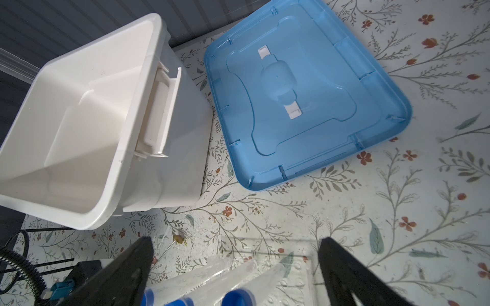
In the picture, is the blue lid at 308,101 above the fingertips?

Yes.

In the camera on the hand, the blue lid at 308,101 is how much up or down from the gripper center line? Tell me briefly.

Approximately 1 inch up.

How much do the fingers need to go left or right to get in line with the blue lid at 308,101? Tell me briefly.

Around 5 inches right.

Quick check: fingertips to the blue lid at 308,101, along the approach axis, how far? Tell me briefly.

8 inches in the pointing direction.

